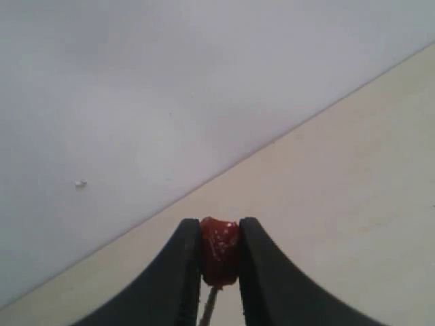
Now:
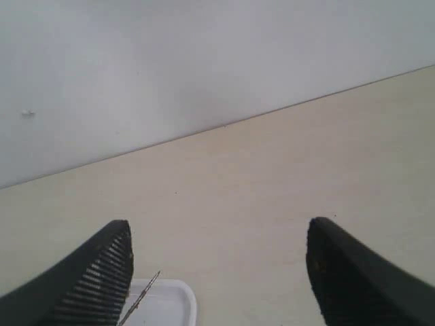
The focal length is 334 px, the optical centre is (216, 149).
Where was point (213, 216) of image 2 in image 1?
[290, 242]
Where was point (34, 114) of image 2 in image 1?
[86, 183]
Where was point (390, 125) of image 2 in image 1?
out of view
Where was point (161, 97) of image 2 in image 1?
[201, 131]
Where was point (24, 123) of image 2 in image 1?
[82, 194]
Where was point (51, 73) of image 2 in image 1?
[93, 139]
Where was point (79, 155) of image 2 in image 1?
[139, 212]
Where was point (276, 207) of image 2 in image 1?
[359, 214]
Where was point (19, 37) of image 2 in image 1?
[55, 113]
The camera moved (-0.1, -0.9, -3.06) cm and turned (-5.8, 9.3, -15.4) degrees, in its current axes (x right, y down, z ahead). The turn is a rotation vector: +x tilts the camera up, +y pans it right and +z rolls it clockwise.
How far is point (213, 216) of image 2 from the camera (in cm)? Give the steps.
In image 1: (290, 242)
Lens distortion: small
Without the rotation = (290, 242) rotated by (5.8, -9.3, 15.4) degrees = (212, 214)
Disparity in y = 214 - 216 = -2 px, too small to triangulate
Estimated depth ≈ 39.4 cm
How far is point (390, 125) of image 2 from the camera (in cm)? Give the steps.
In image 1: out of view, so can't triangulate
Estimated depth ≈ 36.9 cm
